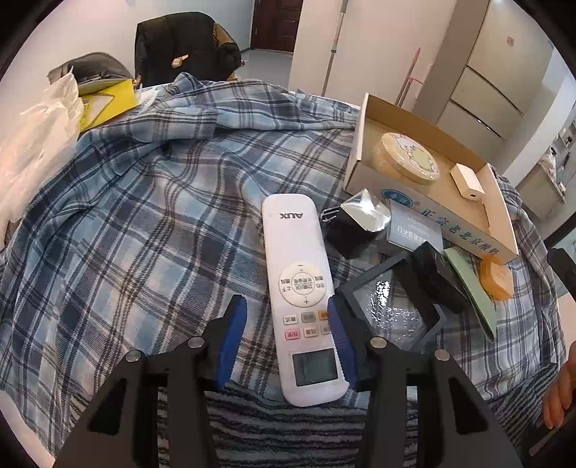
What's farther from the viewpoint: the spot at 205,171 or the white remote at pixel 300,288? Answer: The spot at 205,171.
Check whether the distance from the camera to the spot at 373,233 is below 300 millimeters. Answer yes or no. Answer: Yes.
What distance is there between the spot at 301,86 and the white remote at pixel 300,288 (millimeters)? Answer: 1683 millimeters.
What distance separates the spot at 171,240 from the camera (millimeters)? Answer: 153 millimeters.
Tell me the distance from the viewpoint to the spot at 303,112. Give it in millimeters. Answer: 259 millimeters.
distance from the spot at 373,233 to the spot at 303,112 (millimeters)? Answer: 211 millimeters.
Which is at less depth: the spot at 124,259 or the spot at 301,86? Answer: The spot at 124,259.
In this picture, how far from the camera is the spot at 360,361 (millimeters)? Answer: 70 millimeters.
